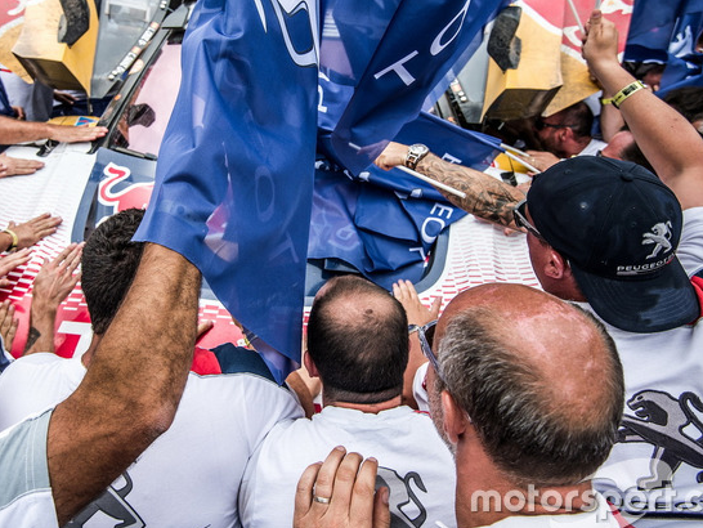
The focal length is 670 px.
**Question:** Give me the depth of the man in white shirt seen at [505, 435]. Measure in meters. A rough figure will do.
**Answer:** Approx. 0.70 meters.

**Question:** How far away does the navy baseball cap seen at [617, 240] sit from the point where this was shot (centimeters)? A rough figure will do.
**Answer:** Approx. 96 centimeters.

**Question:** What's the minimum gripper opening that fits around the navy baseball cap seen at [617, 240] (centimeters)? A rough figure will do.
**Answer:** Approx. 19 centimeters.

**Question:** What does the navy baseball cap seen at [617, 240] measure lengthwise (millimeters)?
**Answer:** Approx. 296 millimeters.

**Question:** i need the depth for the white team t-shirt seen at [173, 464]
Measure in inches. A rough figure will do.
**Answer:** Approx. 35 inches.

